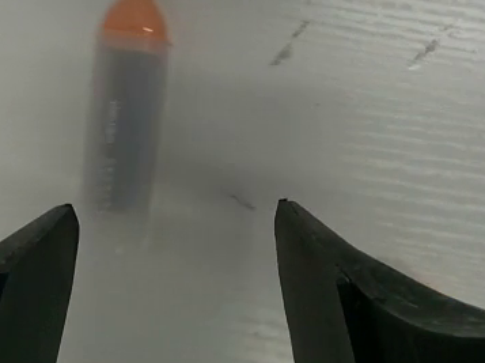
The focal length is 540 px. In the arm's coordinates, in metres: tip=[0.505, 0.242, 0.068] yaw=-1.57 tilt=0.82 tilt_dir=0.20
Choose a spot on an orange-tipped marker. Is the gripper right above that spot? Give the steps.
Orange-tipped marker: at (132, 40)
Going straight down, the gripper lands at: (198, 196)
Offset right in the picture ≈ -0.021 m
Offset up in the picture ≈ 0.052 m
Picture right, in the arm's axes = (cos(yaw), sin(yaw)) = (cos(-1.57), sin(-1.57)) = (0.001, -1.000)
Picture up, in the arm's axes = (-sin(yaw), cos(yaw)) = (1.000, 0.001)
Move = offset right * picture right + offset up * picture up = -0.021 * (0.001, -1.000) + 0.052 * (1.000, 0.001) = (0.052, 0.021) m
Goal = tip + move = (0.505, 0.242) + (0.052, 0.021) = (0.557, 0.263) m
Distance to move = sqrt(0.052^2 + 0.021^2) = 0.056 m
Lined up (within 0.02 m)? 0.056 >= 0.02, so no
